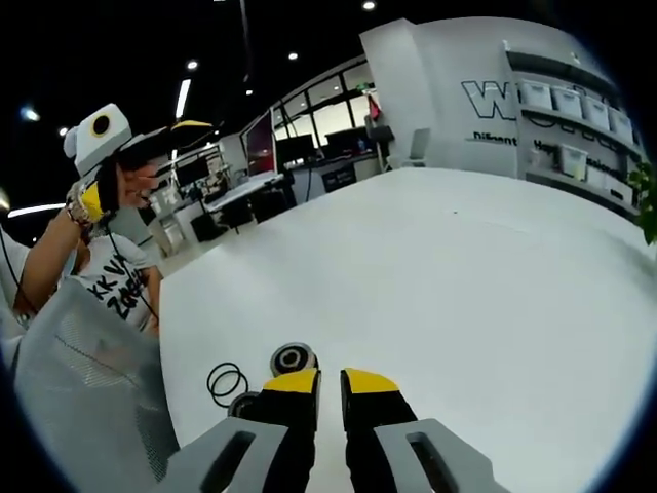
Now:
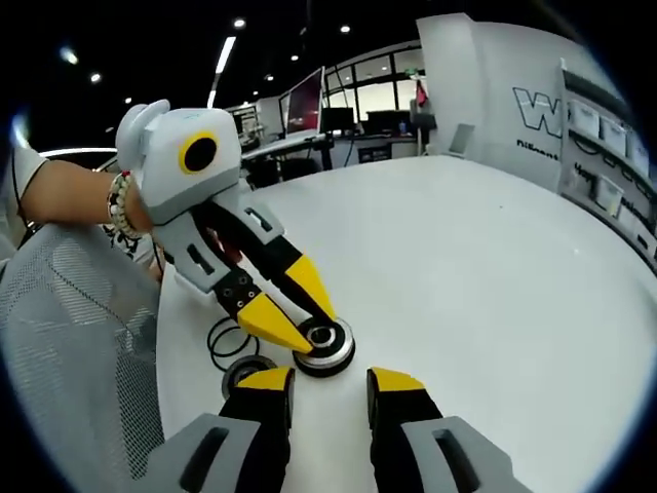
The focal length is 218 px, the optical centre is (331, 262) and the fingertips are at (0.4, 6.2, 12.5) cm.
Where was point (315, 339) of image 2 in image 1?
[286, 361]
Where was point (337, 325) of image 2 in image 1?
[301, 348]
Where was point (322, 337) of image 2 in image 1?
[292, 359]
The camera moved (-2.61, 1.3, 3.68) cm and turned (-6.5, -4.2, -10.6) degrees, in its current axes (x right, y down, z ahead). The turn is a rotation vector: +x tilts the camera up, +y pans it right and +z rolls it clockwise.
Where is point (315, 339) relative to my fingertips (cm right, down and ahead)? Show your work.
In image 1: (286, 361)
Lens distortion: too large to triangulate
Depth by eye ≈ 13.5 cm
Right of the camera ≈ -1.0 cm
Down from the camera ≈ 5.0 cm
From the fingertips = (right, down, depth) - fingertips = (-1.0, 5.0, 13.5) - (0.4, 6.2, 12.5) = (-1.4, -1.2, 1.0) cm
Between the fingers? maybe
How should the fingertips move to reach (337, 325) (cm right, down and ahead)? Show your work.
In image 1: (301, 348)
Lens distortion: too large to triangulate
Depth by eye ≈ 14.2 cm
Right of the camera = (x - centre x) · depth / focal length = (337 - 331) · 14.2 / 218 = 0.4 cm
Down from the camera = (y - centre y) · depth / focal length = (325 - 262) · 14.2 / 218 = 4.1 cm
From the fingertips = (right, down, depth) - fingertips = (0.4, 4.1, 14.2) - (0.4, 6.2, 12.5) = (0.0, -2.1, 1.7) cm
Between the fingers? no
